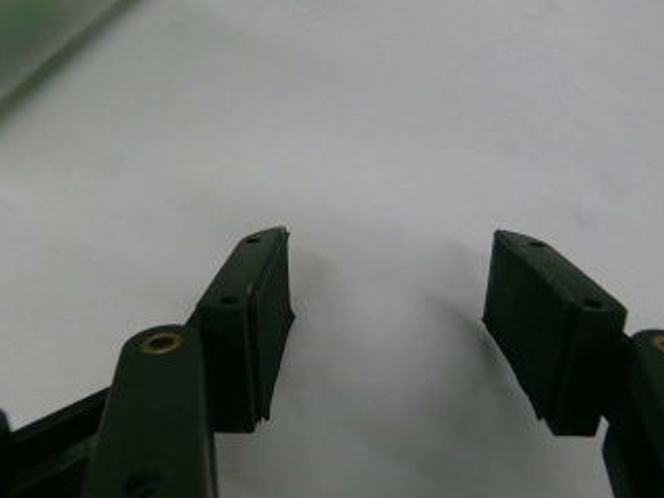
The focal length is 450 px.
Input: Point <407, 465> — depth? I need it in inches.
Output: 3.6
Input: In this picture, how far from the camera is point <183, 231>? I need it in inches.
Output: 4.6
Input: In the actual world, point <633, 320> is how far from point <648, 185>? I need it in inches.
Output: 2.0
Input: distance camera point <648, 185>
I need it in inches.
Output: 5.4
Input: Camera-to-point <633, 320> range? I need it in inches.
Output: 4.4
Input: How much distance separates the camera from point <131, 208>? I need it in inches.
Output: 4.7
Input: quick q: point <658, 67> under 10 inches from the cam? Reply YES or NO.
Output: YES
